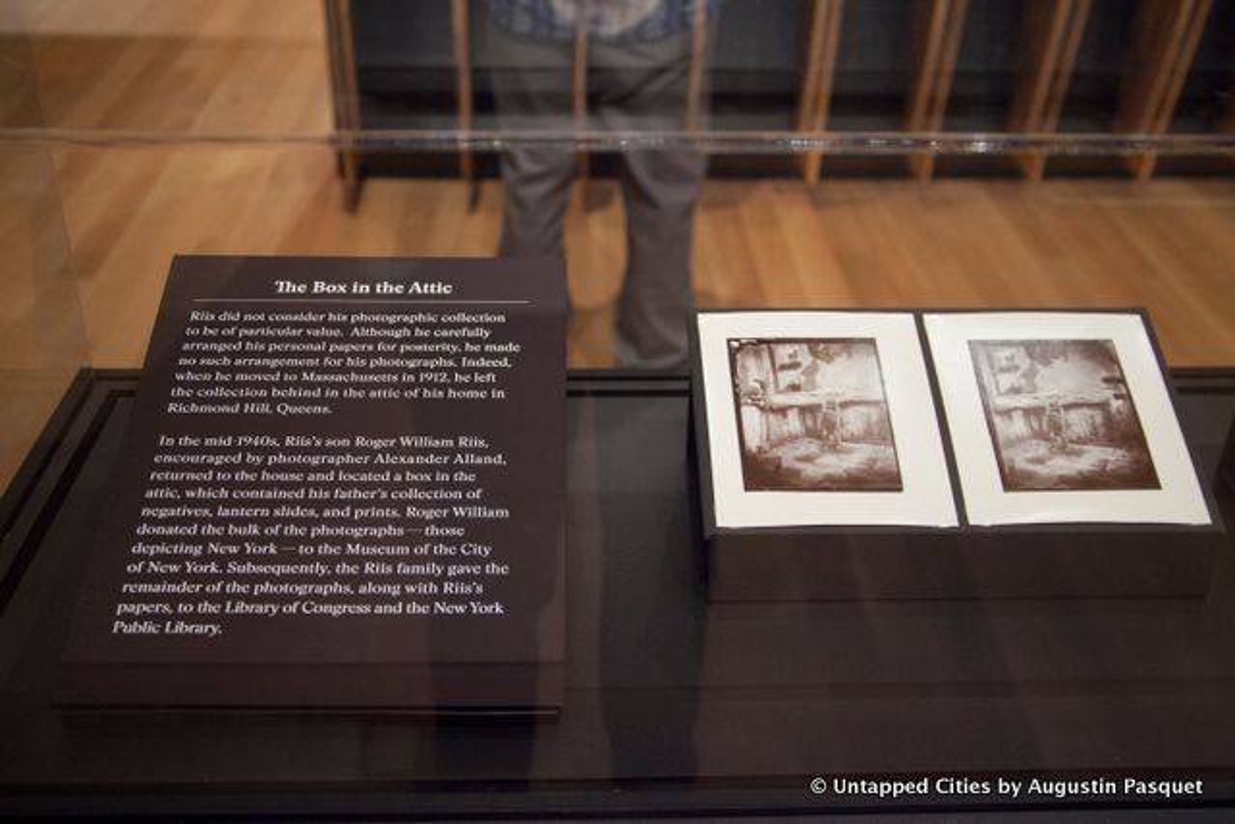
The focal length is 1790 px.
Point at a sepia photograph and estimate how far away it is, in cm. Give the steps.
Position in the image: (1062, 417)
Edges: (923, 325), (1208, 514)
Apparent span = √((1208 - 923)² + (514 - 325)²) = 342 px
True span ≈ 21.3 cm
Depth = focal length · true span / apparent span = 1790 · 21.3 / 342 = 111.5 cm
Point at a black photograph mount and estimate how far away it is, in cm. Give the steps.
Position in the image: (915, 543)
Edges: (699, 469), (1208, 570)
Apparent span = √((1208 - 699)² + (570 - 469)²) = 519 px
True span ≈ 31.4 cm
Depth = focal length · true span / apparent span = 1790 · 31.4 / 519 = 108.3 cm
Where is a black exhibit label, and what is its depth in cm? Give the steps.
Position in the image: (336, 493)
Edges: (70, 701), (560, 303)
Apparent span = √((560 - 70)² + (701 - 303)²) = 631 px
True span ≈ 36.2 cm
Depth = focal length · true span / apparent span = 1790 · 36.2 / 631 = 102.7 cm
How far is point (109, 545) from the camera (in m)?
1.012
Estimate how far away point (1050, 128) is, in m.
1.369
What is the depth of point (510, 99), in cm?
146.3
